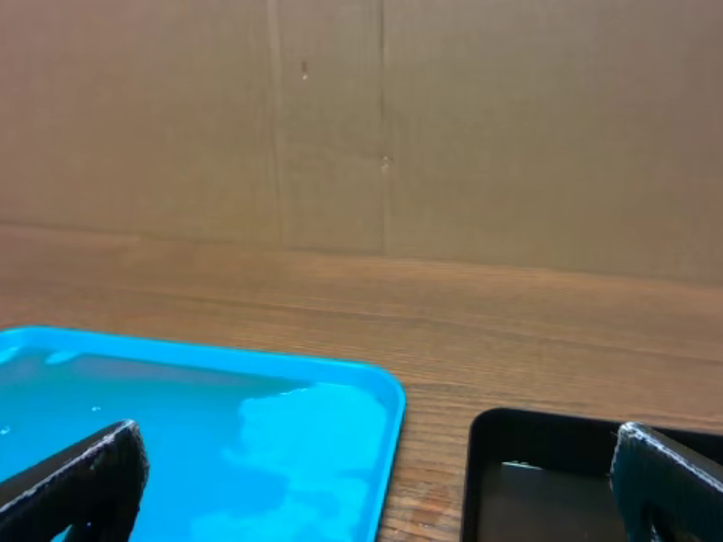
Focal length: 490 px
Out of the spot at pixel (366, 89) and the spot at pixel (485, 471), the one further from the camera is the spot at pixel (366, 89).
Out of the spot at pixel (390, 119) and the spot at pixel (422, 327), the one further from the camera is the spot at pixel (390, 119).
Out of the spot at pixel (636, 330) and the spot at pixel (238, 301), the one further from the camera is the spot at pixel (238, 301).
Measured from the camera, the spot at pixel (342, 476) is 32.1cm away.
A string stretched from the spot at pixel (342, 476) to the spot at pixel (485, 471) would measure 9.4cm.
